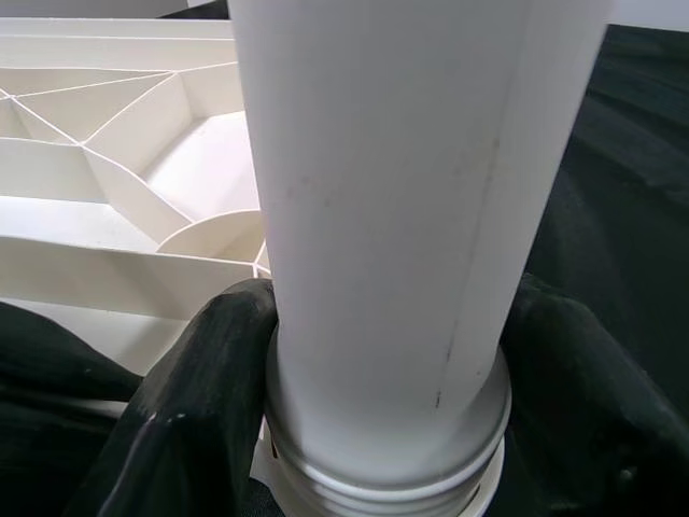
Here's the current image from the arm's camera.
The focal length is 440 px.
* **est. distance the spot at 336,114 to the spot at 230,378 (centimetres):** 3.9
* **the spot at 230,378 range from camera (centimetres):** 6.1
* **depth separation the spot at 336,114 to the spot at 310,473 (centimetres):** 2.1
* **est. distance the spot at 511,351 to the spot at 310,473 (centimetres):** 3.9
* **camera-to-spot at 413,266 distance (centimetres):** 5.4
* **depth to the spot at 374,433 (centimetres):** 6.7
